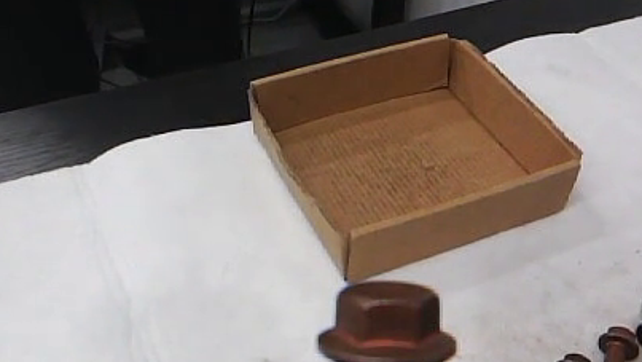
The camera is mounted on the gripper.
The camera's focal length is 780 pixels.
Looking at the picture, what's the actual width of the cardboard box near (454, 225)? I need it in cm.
16.8 cm.
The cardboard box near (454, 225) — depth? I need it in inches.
17.4 in.
